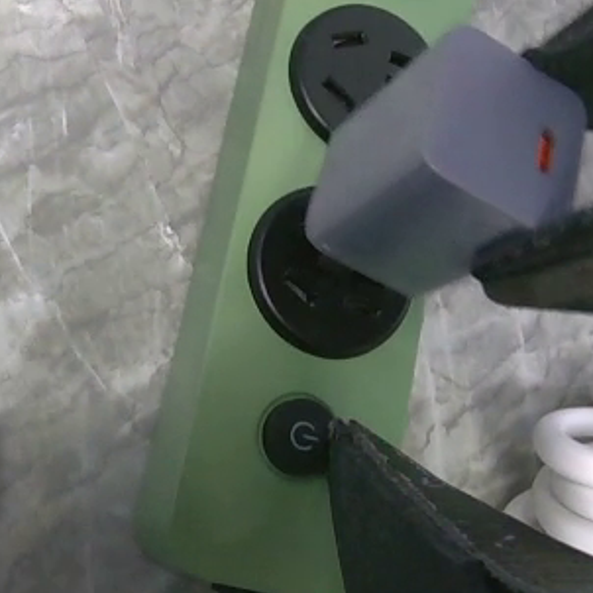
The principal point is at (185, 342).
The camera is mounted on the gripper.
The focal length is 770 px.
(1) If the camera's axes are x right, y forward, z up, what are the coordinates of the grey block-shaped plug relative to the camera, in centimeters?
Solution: 3.9, 10.9, 2.7
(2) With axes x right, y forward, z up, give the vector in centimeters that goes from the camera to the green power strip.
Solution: 0.7, 14.6, -3.3
